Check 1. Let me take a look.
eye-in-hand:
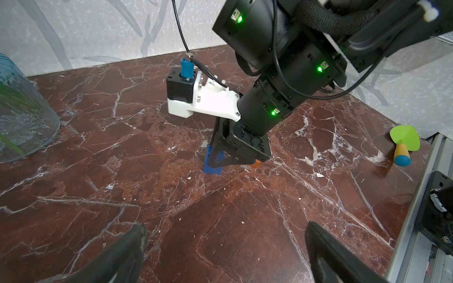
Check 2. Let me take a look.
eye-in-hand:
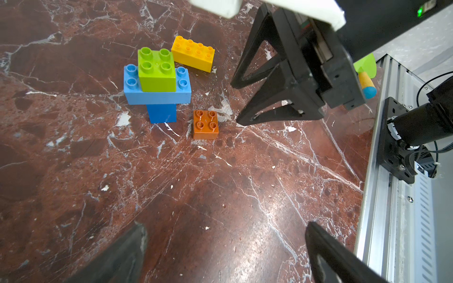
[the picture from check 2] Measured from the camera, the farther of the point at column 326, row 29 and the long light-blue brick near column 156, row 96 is the long light-blue brick near column 156, row 96.
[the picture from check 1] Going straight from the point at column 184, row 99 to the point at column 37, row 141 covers 0.278 m.
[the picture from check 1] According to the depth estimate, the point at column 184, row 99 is 0.189 m from the camera.
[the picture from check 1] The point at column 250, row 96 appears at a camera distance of 0.191 m.
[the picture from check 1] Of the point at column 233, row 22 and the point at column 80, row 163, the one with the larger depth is the point at column 80, row 163.
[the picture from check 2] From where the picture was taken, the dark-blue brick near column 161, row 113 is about 0.194 m away.
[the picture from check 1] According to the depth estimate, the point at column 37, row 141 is 0.264 m from the camera.
